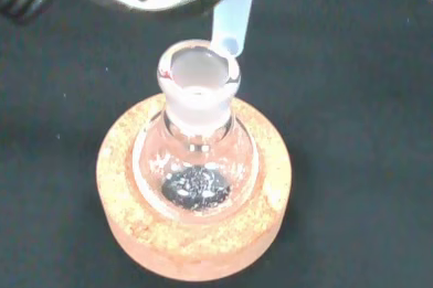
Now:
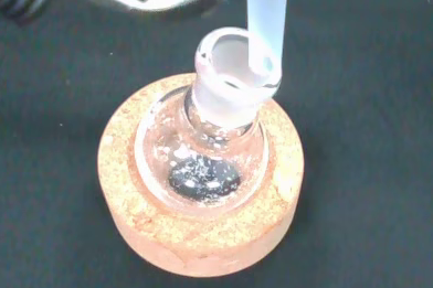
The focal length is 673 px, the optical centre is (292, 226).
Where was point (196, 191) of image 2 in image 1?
[190, 201]
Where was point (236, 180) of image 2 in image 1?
[228, 190]
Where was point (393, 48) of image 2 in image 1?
[375, 65]
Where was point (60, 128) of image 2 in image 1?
[58, 139]
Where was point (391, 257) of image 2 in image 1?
[373, 263]
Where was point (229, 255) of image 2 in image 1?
[221, 261]
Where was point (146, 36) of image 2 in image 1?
[140, 52]
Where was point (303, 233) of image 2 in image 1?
[290, 240]
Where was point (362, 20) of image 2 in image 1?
[346, 38]
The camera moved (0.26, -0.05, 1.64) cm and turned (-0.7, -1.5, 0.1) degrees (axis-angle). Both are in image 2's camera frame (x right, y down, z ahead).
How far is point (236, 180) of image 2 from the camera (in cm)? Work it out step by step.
Match in image 1: (228, 190)
Lens distortion: small
With the camera's turn undone = (228, 190) rotated by (0.7, 1.5, -0.1) degrees = (246, 182)
Disparity in x = 246 − 236 = 10 px
Pixels from centre = 246 − 292 = -46 px
Depth = (focal length × move right − pixels from centre × move ahead) / disparity = (673 × 0.26 − (-46) × 1.64) / 10 = (174.98 − (-75.44)) / 10 = 250.42 / 10 = 25.0 cm
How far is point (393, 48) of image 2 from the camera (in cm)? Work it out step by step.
Match in image 1: (375, 65)
Lens distortion: small
With the camera's turn undone = (375, 65) rotated by (0.7, 1.5, -0.1) degrees = (393, 56)
Disparity in y = 56 − 48 = 8 px, too small to triangulate
Depth by eye ≈ 32.8 cm
